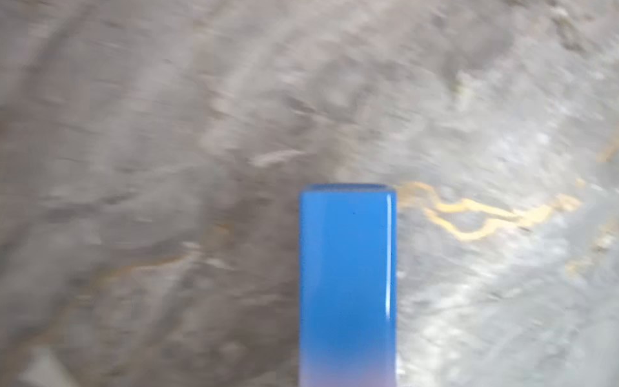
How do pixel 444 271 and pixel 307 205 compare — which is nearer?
pixel 307 205

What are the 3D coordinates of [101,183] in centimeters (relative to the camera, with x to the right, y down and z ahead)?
(-5.5, -0.3, 12.3)

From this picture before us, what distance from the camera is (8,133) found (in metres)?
0.121

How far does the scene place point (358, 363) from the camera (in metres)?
0.083

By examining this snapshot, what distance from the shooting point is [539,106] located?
121mm

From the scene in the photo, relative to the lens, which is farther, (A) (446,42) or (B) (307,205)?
(A) (446,42)

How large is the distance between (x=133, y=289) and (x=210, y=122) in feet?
0.155

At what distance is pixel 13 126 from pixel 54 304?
46mm

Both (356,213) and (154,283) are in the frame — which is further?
(154,283)

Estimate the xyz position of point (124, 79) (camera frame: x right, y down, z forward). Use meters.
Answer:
(-0.049, -0.029, 0.120)

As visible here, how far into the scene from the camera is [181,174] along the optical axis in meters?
0.122

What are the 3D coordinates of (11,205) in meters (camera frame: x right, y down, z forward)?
(-0.078, 0.002, 0.123)

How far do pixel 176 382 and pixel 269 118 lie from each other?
7.3 cm

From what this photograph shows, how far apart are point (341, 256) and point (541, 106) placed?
0.081 meters

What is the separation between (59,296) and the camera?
0.411 feet

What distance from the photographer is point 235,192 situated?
12.3 cm

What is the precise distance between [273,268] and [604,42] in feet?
0.377

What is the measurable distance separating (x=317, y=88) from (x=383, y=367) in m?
0.070

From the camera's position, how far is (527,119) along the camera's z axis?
0.121 meters

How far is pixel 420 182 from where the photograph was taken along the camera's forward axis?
4.83 inches

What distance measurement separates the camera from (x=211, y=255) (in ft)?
0.408
